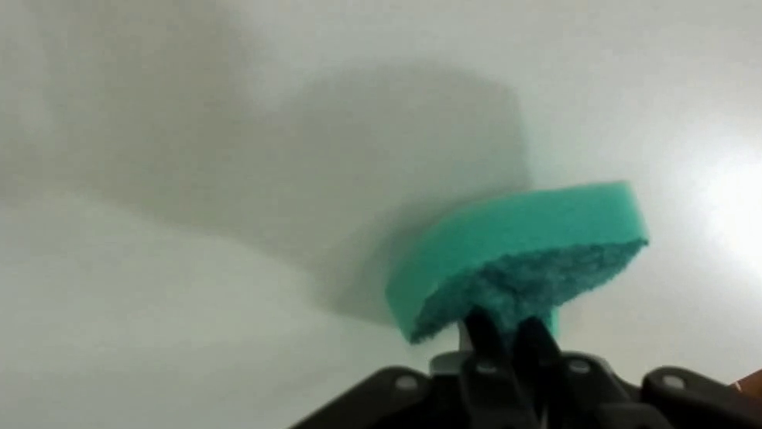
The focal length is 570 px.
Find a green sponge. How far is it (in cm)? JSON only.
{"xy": [529, 224], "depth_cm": 13.3}
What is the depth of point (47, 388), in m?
0.17
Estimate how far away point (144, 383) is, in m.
0.18
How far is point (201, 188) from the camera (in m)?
0.14
